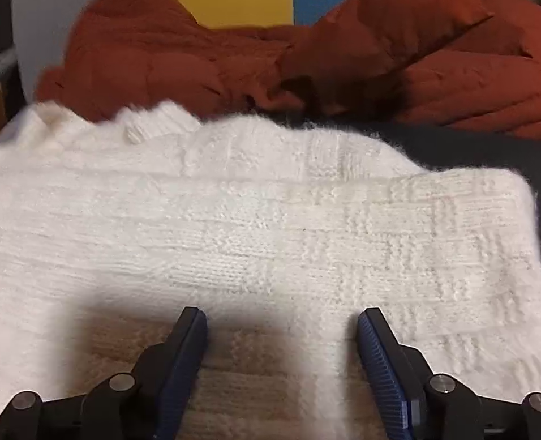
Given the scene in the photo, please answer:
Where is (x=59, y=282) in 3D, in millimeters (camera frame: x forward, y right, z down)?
(129, -92, 27)

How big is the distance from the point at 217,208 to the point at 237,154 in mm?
40

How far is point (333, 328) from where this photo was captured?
11.7 cm

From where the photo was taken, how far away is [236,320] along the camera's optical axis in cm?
12.1

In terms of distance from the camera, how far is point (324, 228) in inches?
5.69

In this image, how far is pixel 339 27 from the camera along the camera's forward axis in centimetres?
21.5

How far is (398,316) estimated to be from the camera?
117 millimetres

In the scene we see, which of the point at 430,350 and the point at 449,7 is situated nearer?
the point at 430,350

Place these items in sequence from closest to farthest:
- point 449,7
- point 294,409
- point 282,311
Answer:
point 294,409, point 282,311, point 449,7

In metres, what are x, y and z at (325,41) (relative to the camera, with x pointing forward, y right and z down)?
(0.224, 0.038, -0.128)

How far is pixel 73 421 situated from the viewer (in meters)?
0.063

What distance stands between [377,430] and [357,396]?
0.044 ft

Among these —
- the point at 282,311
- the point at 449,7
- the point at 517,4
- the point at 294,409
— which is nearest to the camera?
the point at 294,409

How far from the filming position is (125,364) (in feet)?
0.359

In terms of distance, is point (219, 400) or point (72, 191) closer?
point (219, 400)

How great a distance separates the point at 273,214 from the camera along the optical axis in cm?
15.0

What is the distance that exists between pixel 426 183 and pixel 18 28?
39.44 inches

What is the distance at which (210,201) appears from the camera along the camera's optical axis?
6.12 inches

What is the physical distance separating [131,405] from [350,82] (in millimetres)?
242

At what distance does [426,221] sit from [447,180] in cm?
2.7

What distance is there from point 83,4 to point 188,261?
0.796 m

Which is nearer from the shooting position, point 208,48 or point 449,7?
point 449,7

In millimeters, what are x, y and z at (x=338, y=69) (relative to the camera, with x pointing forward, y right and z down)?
(230, 48, -108)
